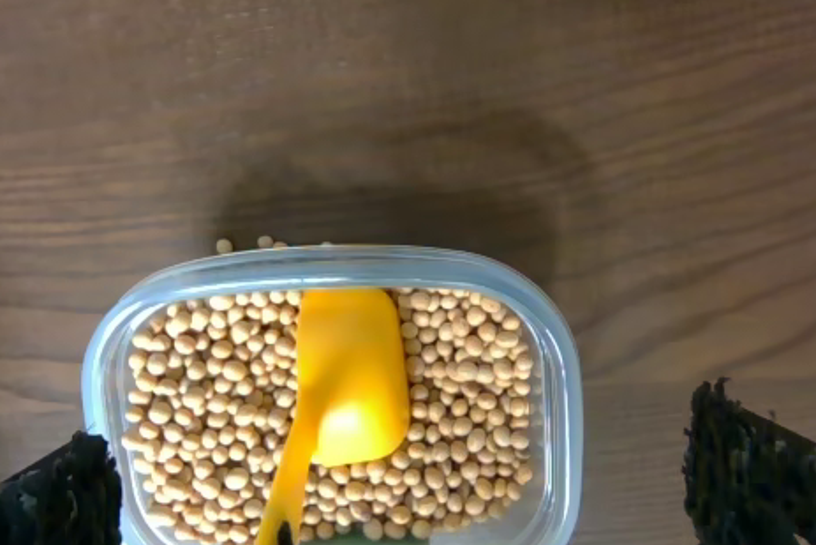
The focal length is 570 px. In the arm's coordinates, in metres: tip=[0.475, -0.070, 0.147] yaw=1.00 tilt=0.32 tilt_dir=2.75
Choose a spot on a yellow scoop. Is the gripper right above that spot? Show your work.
Yellow scoop: pixel (348, 380)
Going straight down, the gripper lands at: (399, 329)
Offset right in the picture ≈ -0.015 m
Offset up in the picture ≈ -0.012 m
Picture right, in the arm's axes = (cos(yaw), sin(yaw)) = (cos(1.00), sin(1.00)) = (0.540, 0.841)
Picture up, in the arm's axes = (-sin(yaw), cos(yaw)) = (-0.841, 0.540)
Move = offset right · picture right + offset up · picture up = -0.015 · (0.540, 0.841) + (-0.012) · (-0.841, 0.540) = (0.002, -0.019) m
Goal = tip + move = (0.475, -0.070) + (0.002, -0.019) = (0.477, -0.089) m
Distance to move = √(0.002² + (-0.019)²) = 0.019 m
Lined up (within 0.02 m)? 0.019 < 0.02, so yes
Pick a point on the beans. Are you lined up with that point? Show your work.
Beans: pixel (474, 408)
Going straight down, the gripper lands at: (399, 329)
Offset right in the picture ≈ 0.027 m
Offset up in the picture ≈ -0.029 m
Picture right, in the arm's axes = (cos(yaw), sin(yaw)) = (cos(1.00), sin(1.00)) = (0.540, 0.841)
Picture up, in the arm's axes = (-sin(yaw), cos(yaw)) = (-0.841, 0.540)
Move = offset right · picture right + offset up · picture up = 0.027 · (0.540, 0.841) + (-0.029) · (-0.841, 0.540) = (0.039, 0.007) m
Goal = tip + move = (0.475, -0.070) + (0.039, 0.007) = (0.514, -0.063) m
Distance to move = √(0.039² + 0.007²) = 0.040 m
Lined up (within 0.02 m)? 0.040 ≥ 0.02, so no
